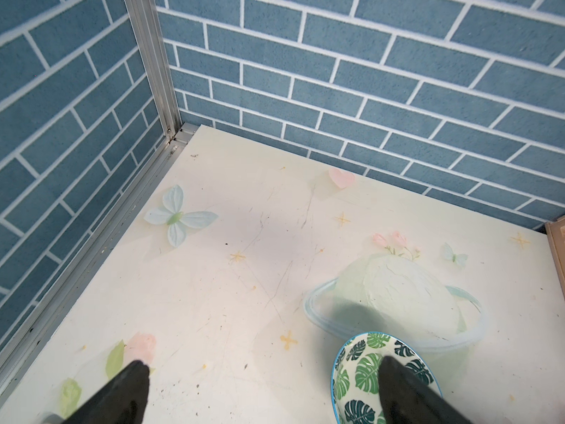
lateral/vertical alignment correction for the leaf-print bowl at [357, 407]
11.1 centimetres right, 21.5 centimetres down
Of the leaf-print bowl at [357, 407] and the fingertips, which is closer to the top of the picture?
the fingertips
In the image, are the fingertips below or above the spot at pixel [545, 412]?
above
